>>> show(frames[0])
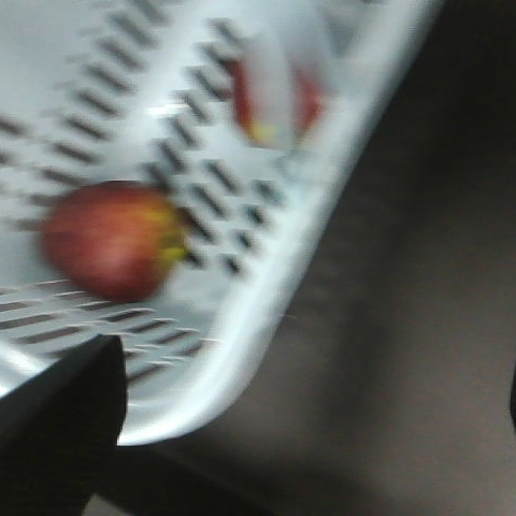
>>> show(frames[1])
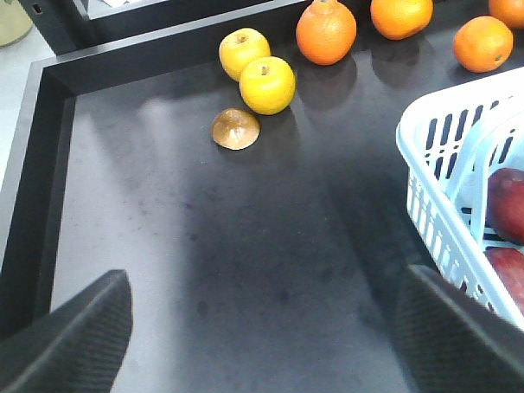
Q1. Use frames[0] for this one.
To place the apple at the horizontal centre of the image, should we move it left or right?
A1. Right

